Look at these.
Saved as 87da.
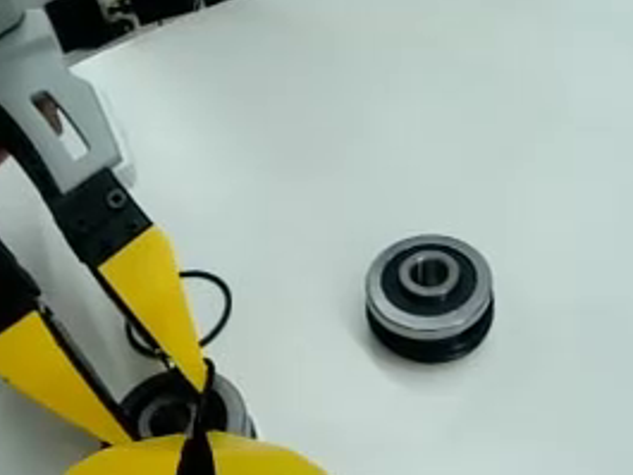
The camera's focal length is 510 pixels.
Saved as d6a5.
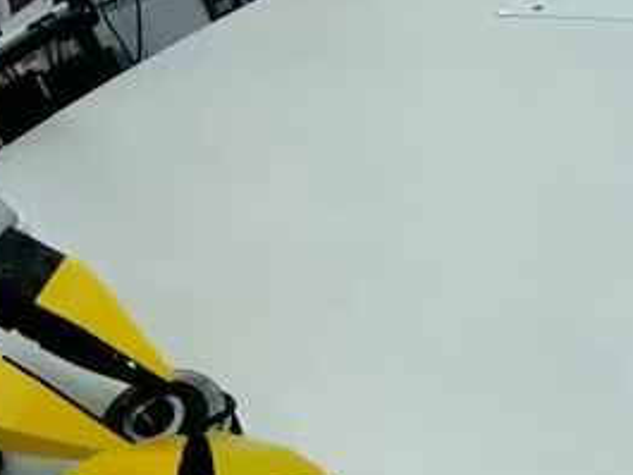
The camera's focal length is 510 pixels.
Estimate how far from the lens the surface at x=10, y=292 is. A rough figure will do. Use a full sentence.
In camera coordinates, the surface at x=10, y=292 has a depth of 13 cm.
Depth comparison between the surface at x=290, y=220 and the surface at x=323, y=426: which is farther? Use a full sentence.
Of the surface at x=290, y=220 and the surface at x=323, y=426, the more remote from the camera is the surface at x=290, y=220.
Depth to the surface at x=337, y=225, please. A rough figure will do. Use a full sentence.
The surface at x=337, y=225 is at a depth of 22 cm.
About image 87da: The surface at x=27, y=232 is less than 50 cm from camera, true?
yes
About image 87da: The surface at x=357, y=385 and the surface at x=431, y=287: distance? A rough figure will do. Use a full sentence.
Between the surface at x=357, y=385 and the surface at x=431, y=287, the distance is 4 cm.
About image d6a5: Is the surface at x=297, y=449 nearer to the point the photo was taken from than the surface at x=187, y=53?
yes
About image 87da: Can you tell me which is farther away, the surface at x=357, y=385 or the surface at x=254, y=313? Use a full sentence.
Seen from the camera, of the surface at x=357, y=385 and the surface at x=254, y=313 the further one is the surface at x=254, y=313.
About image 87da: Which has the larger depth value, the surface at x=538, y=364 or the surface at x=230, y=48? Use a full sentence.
Between the surface at x=538, y=364 and the surface at x=230, y=48, the object deeper in the scene is the surface at x=230, y=48.
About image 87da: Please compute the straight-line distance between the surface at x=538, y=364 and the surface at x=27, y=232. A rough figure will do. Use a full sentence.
In the real scene, the surface at x=538, y=364 and the surface at x=27, y=232 are separated by 26 cm, point to point.
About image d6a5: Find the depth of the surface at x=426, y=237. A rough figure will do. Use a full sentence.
The photo places the surface at x=426, y=237 at a depth of 20 cm.
